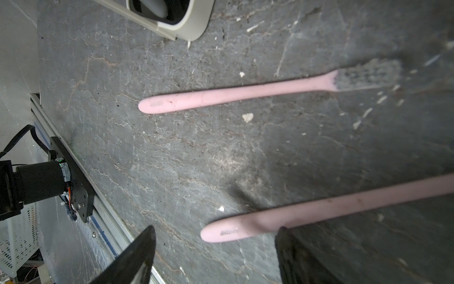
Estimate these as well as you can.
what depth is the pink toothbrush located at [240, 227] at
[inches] 5 inches
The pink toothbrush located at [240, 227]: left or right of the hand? Right
